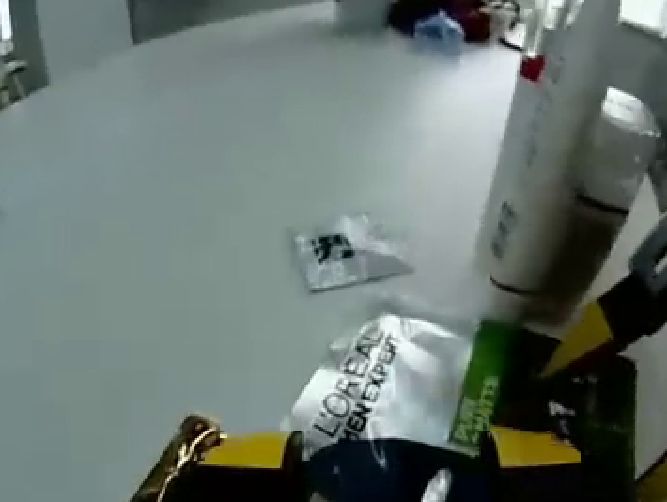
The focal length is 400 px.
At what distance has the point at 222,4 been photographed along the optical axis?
7.798 feet

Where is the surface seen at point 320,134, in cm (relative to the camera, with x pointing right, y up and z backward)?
(-1.4, 11.3, -37.7)

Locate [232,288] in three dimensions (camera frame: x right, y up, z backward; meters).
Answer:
(-0.059, -0.021, -0.224)

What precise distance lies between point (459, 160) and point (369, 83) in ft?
0.76

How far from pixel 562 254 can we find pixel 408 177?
0.17 metres

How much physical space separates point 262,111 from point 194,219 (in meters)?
0.20

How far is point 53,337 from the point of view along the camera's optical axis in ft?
0.64

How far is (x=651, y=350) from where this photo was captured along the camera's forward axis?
17.5 centimetres

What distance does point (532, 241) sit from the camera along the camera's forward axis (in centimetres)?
15.4

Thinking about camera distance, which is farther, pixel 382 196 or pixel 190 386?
pixel 382 196

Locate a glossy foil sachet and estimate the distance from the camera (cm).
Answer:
(401, 386), 17.4 cm

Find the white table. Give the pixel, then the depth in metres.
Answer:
(77, 269), 0.237 metres

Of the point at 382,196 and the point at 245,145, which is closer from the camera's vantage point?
the point at 382,196

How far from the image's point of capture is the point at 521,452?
80 mm

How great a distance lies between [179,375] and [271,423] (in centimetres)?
5.4

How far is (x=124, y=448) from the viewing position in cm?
14.8

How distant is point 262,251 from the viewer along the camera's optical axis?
24.8 centimetres

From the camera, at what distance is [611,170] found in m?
0.13
